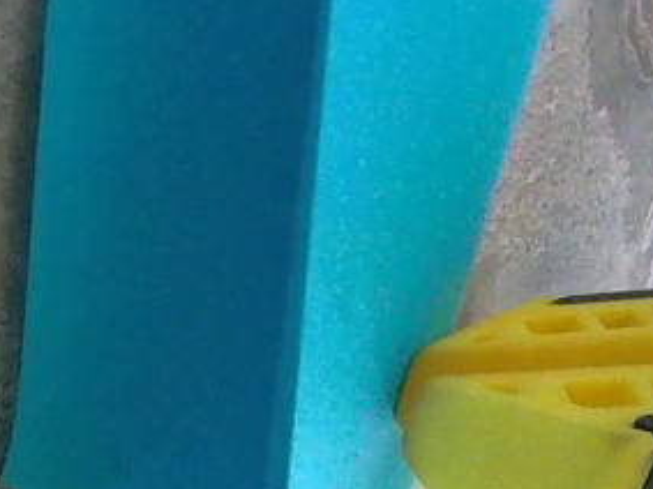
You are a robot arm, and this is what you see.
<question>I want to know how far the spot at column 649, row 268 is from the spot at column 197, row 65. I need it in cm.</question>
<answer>21.6 centimetres</answer>
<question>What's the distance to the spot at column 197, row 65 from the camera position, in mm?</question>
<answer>74 millimetres</answer>
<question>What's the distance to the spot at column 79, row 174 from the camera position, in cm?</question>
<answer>8.0 centimetres</answer>
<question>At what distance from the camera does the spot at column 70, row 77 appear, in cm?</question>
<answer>7.9 centimetres</answer>
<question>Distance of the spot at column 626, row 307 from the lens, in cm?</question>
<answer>17.1 centimetres</answer>
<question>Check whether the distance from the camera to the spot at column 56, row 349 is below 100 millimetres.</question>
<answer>yes</answer>
